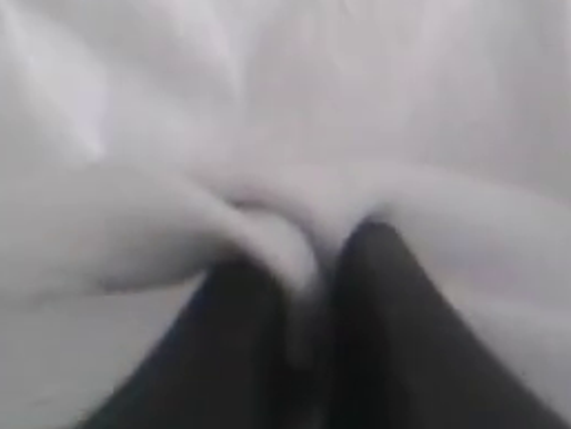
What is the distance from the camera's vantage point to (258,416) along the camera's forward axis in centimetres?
8.6

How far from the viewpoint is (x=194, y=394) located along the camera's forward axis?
84 mm

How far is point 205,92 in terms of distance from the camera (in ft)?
0.869

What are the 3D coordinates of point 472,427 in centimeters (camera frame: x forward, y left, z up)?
(7.9, -1.3, -1.5)

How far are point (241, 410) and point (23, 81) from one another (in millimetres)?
180

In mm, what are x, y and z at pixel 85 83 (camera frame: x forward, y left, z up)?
(254, 46, 30)

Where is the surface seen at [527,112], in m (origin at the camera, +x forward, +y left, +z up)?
(0.301, -0.067, 0.028)

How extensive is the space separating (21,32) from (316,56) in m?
0.074

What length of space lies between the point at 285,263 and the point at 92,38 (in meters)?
0.157

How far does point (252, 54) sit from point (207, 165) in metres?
0.030

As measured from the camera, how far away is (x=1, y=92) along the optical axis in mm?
246

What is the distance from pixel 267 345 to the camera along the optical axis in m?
0.096

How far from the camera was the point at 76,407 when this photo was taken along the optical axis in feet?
0.783

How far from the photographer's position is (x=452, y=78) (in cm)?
29.2

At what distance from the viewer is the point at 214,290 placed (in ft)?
0.333

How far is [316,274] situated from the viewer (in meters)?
0.118
